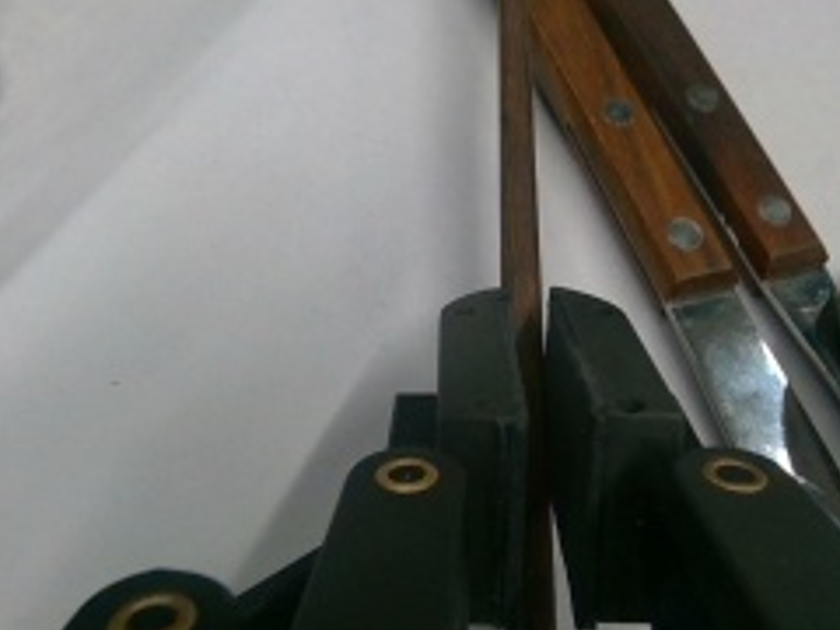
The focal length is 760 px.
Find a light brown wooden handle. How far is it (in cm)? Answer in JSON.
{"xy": [593, 96], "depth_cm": 13.9}
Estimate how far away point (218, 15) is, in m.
0.156
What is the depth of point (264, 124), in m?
0.143
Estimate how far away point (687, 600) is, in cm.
6.5
